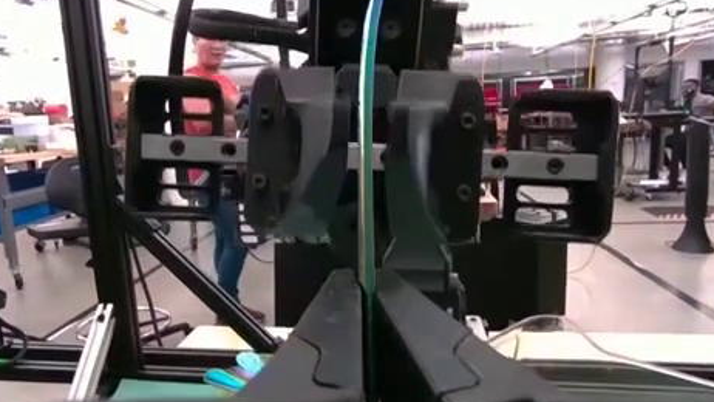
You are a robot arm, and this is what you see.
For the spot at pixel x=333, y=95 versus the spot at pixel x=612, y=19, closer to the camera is the spot at pixel x=333, y=95.
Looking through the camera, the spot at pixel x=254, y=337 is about 0.555 metres away.
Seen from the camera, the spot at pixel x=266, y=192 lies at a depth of 0.175 metres.
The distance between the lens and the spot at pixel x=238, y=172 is 0.196 metres.
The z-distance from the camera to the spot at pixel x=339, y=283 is 0.096 metres.
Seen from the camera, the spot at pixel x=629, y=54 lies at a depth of 5.388 metres.
